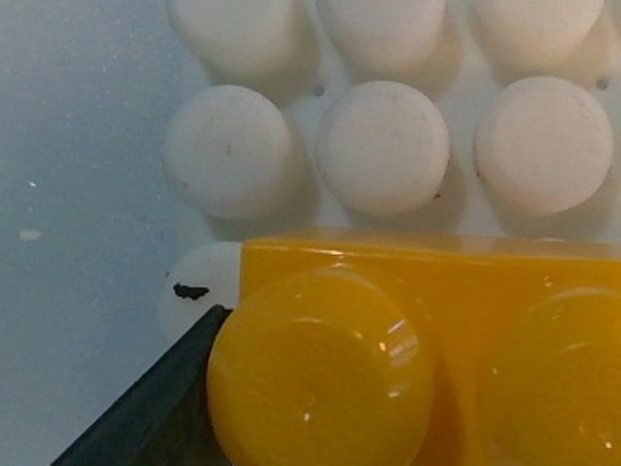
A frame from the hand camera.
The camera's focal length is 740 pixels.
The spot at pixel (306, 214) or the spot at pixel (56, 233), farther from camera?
The spot at pixel (56, 233) is farther.
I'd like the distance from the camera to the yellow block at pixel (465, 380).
The depth is 3.6 inches.
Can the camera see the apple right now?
No
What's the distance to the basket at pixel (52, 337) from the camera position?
I can't spot any basket.
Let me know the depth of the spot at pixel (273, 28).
The spot at pixel (273, 28) sits about 5.9 inches away.
